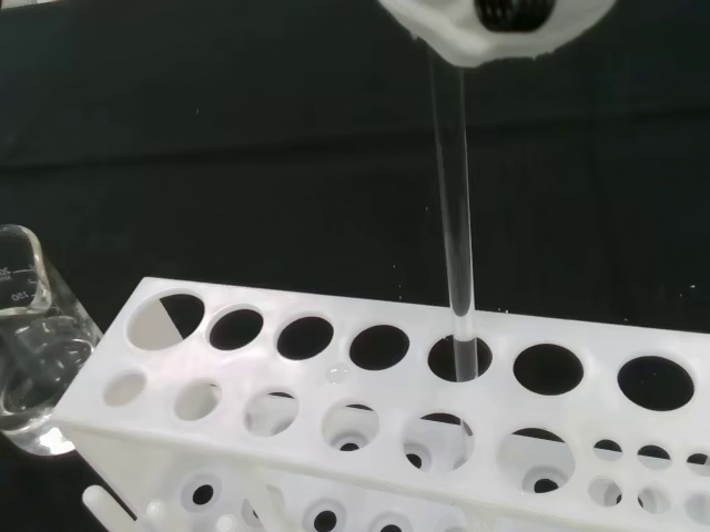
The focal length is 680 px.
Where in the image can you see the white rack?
(366,433)

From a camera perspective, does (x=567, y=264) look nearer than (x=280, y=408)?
No

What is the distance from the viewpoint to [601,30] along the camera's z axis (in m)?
0.53

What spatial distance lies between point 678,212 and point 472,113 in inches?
6.39

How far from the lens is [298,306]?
0.26 metres

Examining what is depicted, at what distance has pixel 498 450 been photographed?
205 millimetres

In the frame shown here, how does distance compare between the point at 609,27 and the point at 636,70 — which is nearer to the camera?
the point at 636,70

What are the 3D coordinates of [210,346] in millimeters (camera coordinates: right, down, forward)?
(-55, 30, 253)

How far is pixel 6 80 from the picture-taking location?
0.67 metres

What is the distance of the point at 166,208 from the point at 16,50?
1.243 feet

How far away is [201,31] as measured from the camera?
664 mm

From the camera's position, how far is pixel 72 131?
0.57 m

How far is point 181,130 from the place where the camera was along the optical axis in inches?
21.35

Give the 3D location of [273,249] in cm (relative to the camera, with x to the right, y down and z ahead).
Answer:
(-5.3, -1.1, 42.3)

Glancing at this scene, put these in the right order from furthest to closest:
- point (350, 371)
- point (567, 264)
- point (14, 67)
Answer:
point (14, 67) → point (567, 264) → point (350, 371)

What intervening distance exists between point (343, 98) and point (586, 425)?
15.00 inches

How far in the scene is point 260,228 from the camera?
439mm
